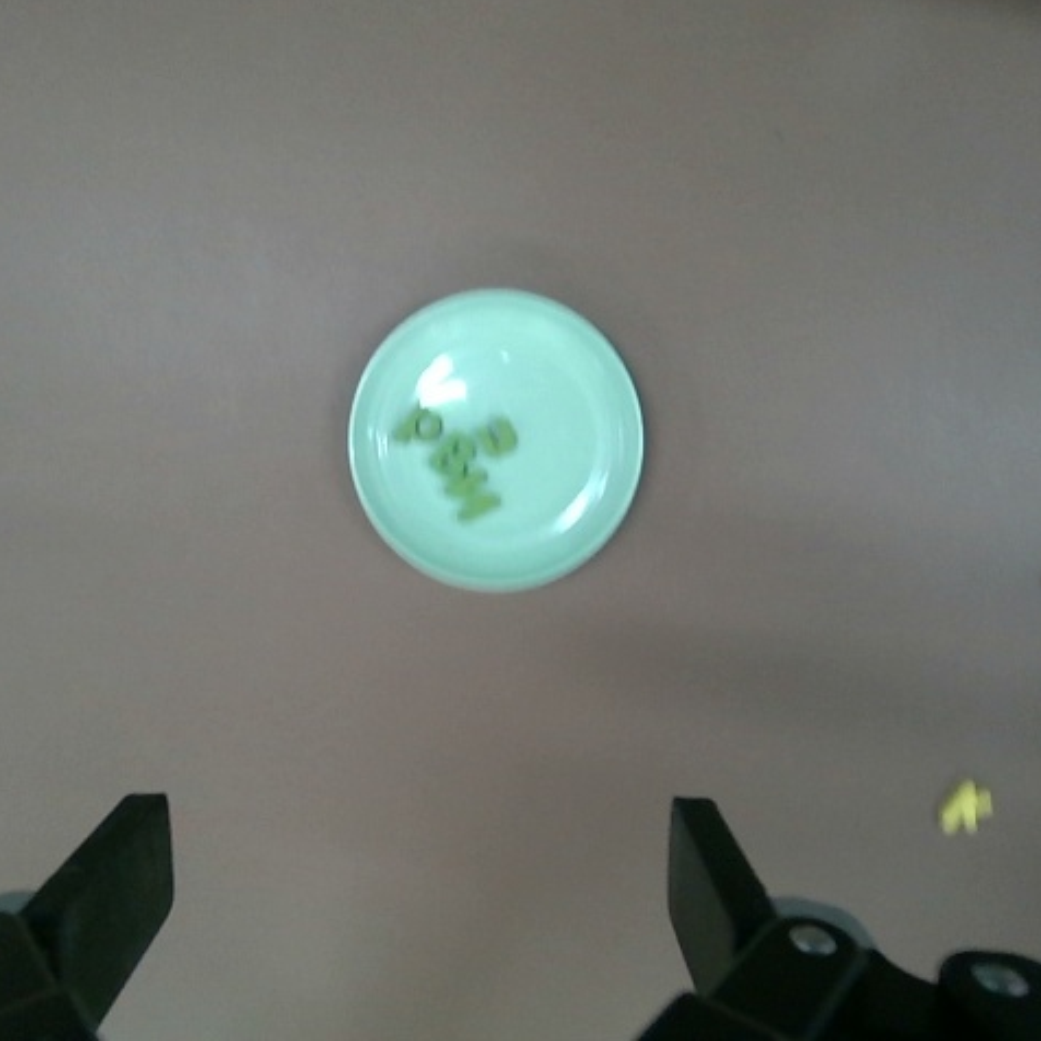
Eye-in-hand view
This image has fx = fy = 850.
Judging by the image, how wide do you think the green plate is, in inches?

Around 7.9 inches.

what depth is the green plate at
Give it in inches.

Around 23.0 inches.

